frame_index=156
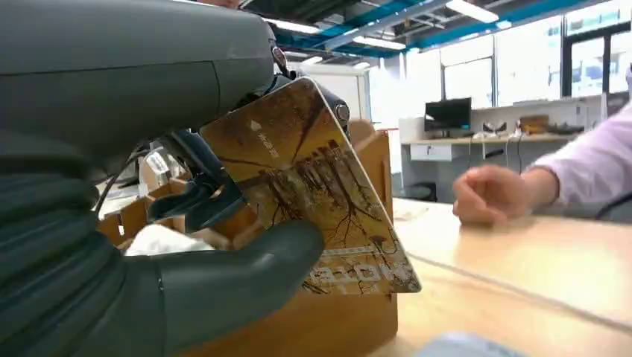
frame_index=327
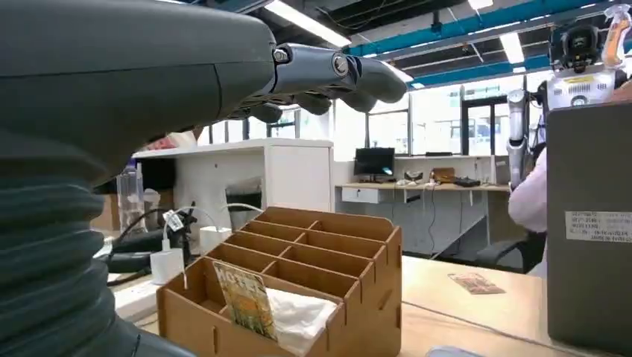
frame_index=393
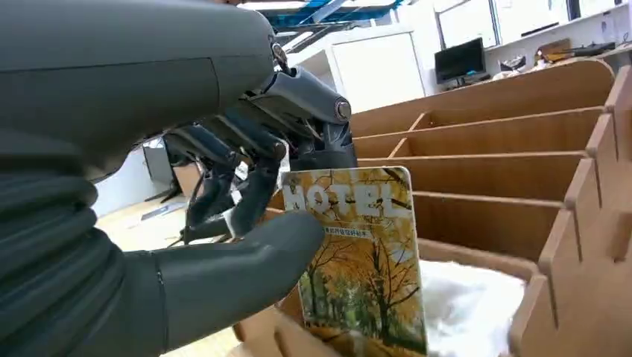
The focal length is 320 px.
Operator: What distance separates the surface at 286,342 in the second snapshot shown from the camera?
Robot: 0.242 m
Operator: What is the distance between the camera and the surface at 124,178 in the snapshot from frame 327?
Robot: 0.857 m
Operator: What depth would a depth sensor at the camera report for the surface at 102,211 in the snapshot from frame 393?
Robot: 1.421 m
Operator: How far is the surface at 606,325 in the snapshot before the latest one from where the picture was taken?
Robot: 0.313 m
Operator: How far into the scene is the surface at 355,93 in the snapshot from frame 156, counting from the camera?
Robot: 0.632 m
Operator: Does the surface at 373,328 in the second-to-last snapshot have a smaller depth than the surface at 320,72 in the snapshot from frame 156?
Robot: yes
